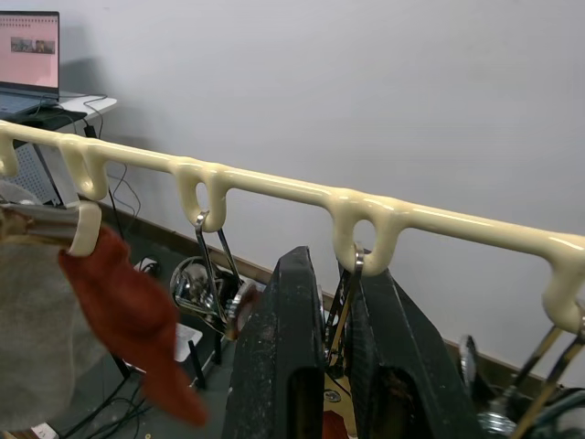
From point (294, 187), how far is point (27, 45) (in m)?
1.23

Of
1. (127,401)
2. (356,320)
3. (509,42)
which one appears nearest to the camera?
(356,320)

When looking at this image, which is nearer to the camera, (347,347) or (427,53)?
(347,347)

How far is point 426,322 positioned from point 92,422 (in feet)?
3.57

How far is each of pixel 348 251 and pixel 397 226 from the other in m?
0.01

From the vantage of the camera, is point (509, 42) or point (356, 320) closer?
point (356, 320)

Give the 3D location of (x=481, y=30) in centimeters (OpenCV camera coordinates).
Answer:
(30.8, -31.3, 58.2)

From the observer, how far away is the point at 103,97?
0.98m

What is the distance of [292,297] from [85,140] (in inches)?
2.86

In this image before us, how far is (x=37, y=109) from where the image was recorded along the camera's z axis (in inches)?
35.04

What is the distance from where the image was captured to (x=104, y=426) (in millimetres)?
872

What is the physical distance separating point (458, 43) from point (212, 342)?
908 mm

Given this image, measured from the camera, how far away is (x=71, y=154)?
3.83 inches

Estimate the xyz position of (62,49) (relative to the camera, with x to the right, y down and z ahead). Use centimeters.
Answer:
(-69.4, -50.2, 103.4)

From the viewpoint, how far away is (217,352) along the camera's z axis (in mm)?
950

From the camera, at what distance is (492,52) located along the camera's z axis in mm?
590

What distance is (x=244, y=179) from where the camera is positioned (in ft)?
0.27

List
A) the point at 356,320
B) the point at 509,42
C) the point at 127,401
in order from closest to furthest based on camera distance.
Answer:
the point at 356,320, the point at 509,42, the point at 127,401

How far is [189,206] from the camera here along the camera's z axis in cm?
9.6

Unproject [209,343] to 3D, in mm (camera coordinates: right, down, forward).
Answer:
(-239, 346, 982)

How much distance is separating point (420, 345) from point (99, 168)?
0.09 m

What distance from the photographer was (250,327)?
6.7cm

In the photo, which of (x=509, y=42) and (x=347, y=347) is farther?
(x=509, y=42)
